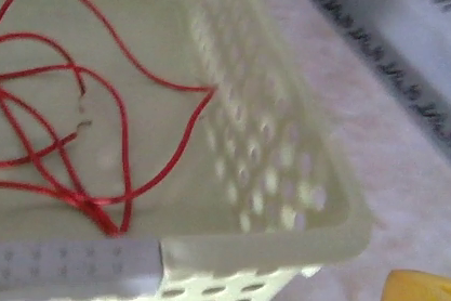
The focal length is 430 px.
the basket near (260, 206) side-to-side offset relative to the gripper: Right 39 millimetres
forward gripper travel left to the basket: 90 millimetres
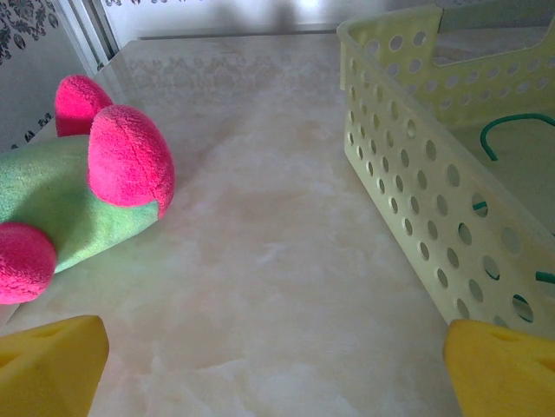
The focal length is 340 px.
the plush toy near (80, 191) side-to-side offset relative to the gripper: Left 89 millimetres
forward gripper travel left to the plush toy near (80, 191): 73 millimetres
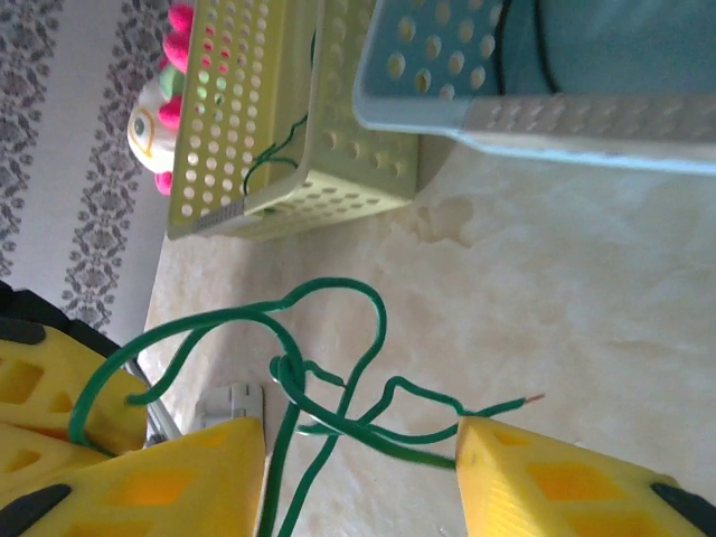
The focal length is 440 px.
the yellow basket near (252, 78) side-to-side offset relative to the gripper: Left 97 millimetres
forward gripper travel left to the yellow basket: 373 millimetres
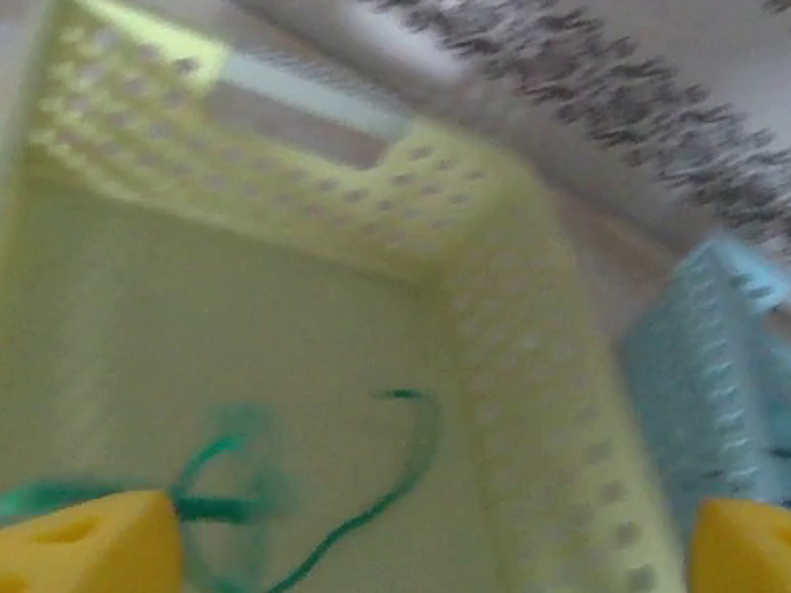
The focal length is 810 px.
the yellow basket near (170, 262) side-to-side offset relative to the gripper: Left 105 millimetres
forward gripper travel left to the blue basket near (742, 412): 199 millimetres
